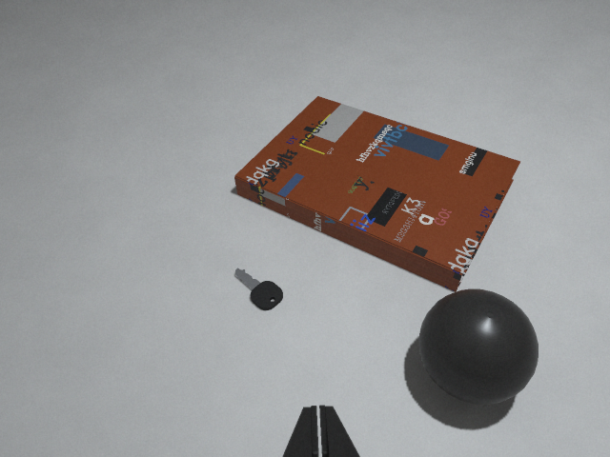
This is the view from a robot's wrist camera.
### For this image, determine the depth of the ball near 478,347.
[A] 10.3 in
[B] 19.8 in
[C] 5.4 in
[A]

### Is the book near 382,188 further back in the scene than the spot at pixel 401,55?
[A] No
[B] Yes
[A]

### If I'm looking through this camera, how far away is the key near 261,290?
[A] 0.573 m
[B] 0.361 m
[B]

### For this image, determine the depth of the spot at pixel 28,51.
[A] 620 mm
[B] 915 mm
[A]

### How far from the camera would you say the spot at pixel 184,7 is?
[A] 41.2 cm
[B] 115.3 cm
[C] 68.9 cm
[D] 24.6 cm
[C]

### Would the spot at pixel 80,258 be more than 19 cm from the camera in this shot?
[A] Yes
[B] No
[A]

